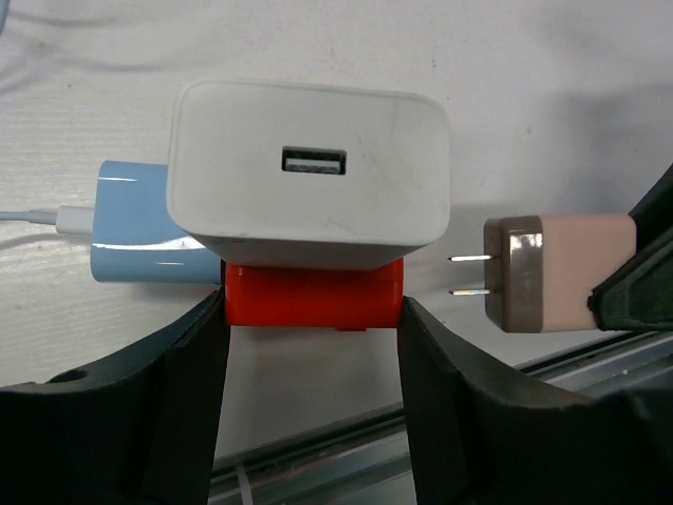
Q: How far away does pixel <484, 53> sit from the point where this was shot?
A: 25.4 cm.
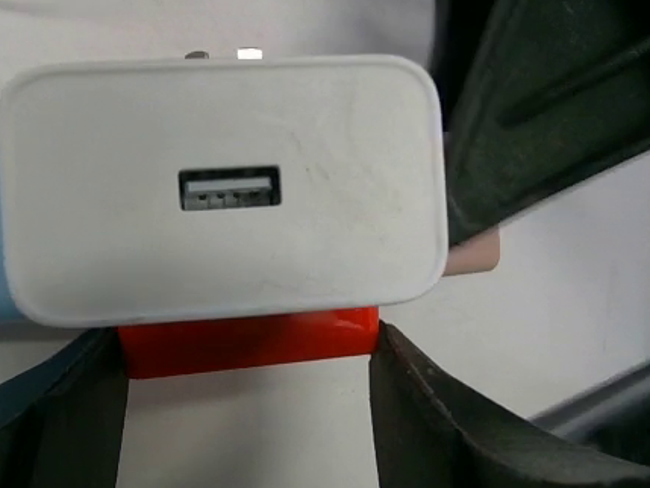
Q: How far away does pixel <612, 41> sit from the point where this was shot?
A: 15.7 cm.
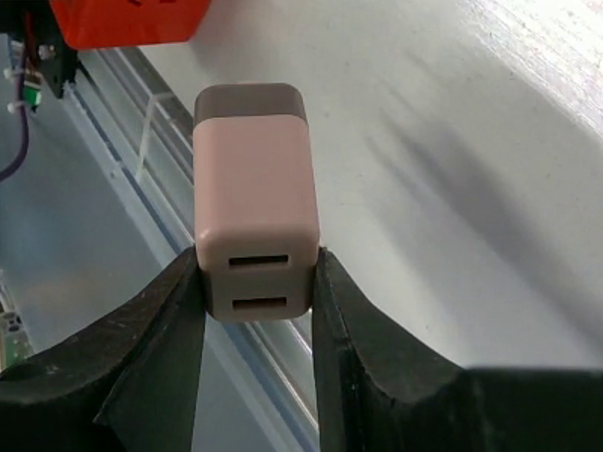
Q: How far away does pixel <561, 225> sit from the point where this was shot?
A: 15.3 cm.
